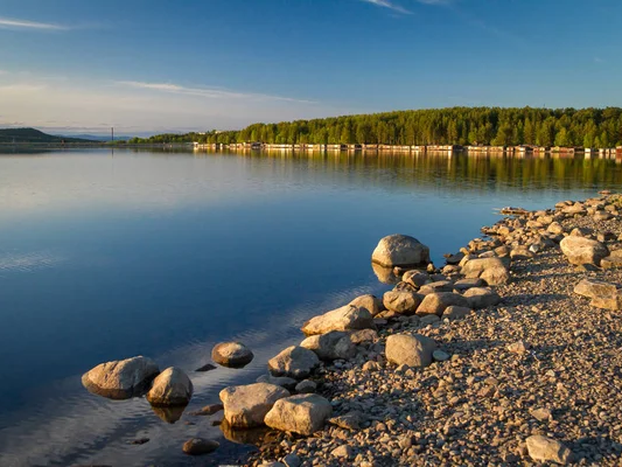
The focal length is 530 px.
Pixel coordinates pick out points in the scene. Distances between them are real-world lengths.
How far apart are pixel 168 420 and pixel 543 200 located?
40.2 m

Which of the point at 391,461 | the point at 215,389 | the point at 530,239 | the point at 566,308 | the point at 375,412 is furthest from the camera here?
the point at 530,239

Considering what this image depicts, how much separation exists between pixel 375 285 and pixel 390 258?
254 centimetres

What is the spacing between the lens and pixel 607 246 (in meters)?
17.9

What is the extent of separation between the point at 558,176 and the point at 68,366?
65866 mm

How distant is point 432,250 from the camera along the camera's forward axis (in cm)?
2395

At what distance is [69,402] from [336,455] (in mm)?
5492

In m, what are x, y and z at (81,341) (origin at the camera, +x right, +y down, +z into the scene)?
(-5.55, 2.61, 12.66)

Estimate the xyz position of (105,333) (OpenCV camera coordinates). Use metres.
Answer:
(-5.16, 2.51, 13.20)

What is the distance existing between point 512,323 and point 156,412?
7458 millimetres

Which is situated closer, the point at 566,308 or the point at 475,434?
the point at 475,434

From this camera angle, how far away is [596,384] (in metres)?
8.34

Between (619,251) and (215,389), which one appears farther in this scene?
(619,251)

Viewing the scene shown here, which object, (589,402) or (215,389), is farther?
(215,389)

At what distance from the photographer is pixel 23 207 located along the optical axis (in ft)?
116

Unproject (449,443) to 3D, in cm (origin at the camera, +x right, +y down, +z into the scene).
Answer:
(186, 281, 715)

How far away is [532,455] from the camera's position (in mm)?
6589

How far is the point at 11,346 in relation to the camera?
12.3m

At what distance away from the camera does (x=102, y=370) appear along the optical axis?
33.9 feet

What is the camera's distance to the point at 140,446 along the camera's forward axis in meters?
8.29

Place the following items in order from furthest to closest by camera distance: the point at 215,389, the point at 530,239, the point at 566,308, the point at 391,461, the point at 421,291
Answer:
the point at 530,239 > the point at 421,291 > the point at 566,308 > the point at 215,389 > the point at 391,461

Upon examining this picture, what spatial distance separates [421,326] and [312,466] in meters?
5.79

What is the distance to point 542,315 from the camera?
11.8 metres
